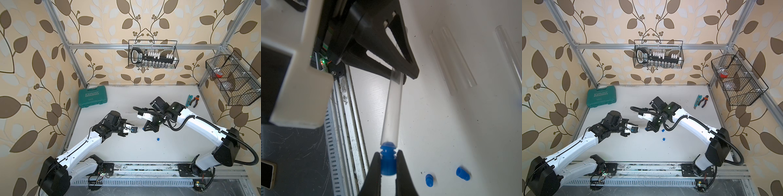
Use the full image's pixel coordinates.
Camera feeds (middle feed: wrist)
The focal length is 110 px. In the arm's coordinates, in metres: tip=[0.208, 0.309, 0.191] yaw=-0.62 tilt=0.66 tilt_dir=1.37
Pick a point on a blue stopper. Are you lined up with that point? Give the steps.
Blue stopper: at (388, 165)
Where the gripper would land if lowered vertically: (385, 158)
Gap right in the image ≈ 0.005 m
Gap up in the image ≈ 0.000 m
Image right, in the arm's axes = (cos(yaw), sin(yaw)) = (cos(-0.62), sin(-0.62)) = (0.814, -0.581)
Image up, in the arm's axes = (-sin(yaw), cos(yaw)) = (0.581, 0.814)
Move = gap right × image right + gap up × image up = 0.005 × (0.814, -0.581) + 0.000 × (0.581, 0.814) = (0.004, -0.003) m
New position = tip + move = (0.208, 0.309) + (0.004, -0.003) = (0.212, 0.306) m
Distance to move = √(0.004² + (-0.003)²) = 0.005 m
Lined up (within 0.02 m)? 0.005 < 0.02, so yes
